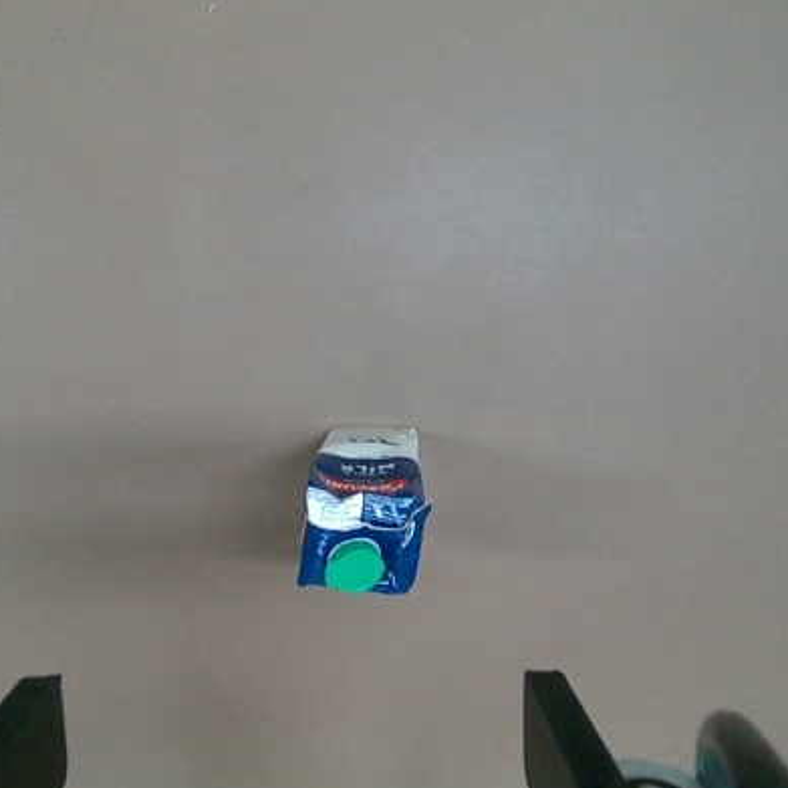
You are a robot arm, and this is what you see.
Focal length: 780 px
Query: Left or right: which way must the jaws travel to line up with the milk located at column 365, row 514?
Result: Right.
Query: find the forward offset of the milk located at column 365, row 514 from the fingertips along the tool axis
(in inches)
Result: Approx. 11.1 inches.
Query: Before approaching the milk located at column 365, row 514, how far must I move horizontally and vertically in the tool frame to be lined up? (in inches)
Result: 1.0 inches right, 1.5 inches down.
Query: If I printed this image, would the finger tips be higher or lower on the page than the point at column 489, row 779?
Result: Higher.
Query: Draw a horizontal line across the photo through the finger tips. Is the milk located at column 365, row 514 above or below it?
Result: Above.
